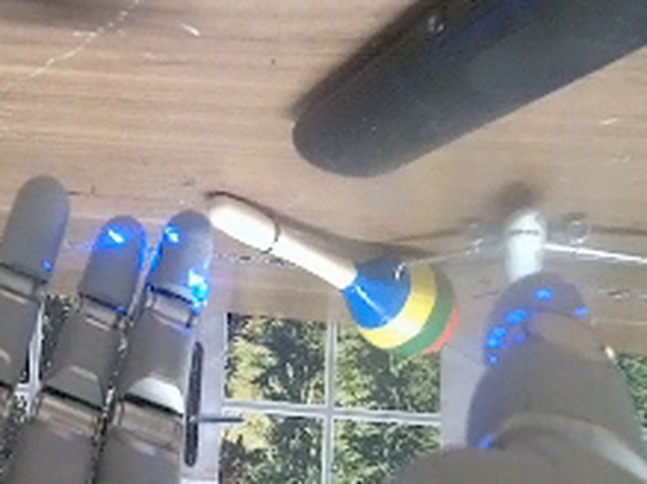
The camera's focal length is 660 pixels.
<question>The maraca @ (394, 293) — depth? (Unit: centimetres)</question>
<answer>It's roughly 40.4 centimetres from the lens.</answer>
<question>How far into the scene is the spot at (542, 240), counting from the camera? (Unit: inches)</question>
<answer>The depth is 12.9 inches.</answer>
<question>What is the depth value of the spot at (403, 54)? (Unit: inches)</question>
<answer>The depth is 7.6 inches.</answer>
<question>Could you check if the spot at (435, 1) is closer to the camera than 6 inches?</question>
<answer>No.</answer>
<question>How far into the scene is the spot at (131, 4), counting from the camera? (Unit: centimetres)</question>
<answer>19.1 centimetres.</answer>
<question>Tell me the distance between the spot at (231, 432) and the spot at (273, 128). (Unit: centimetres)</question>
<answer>About 48.5 centimetres, straight-line.</answer>
